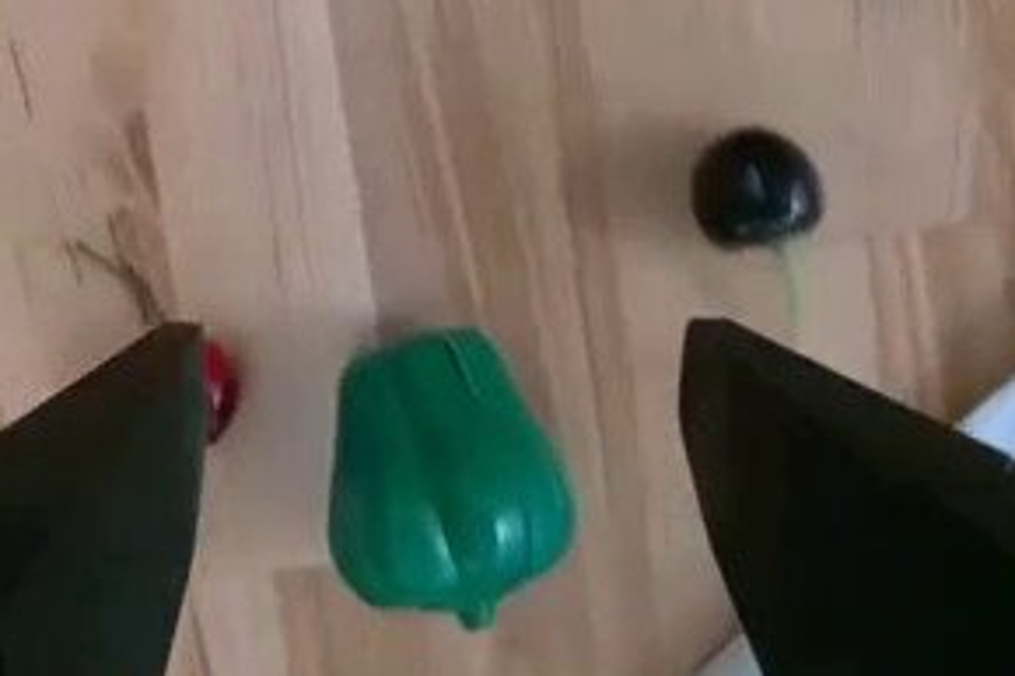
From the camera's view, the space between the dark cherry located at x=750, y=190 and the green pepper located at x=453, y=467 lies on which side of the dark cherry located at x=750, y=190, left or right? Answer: left
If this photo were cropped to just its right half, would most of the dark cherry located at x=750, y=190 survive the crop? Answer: yes
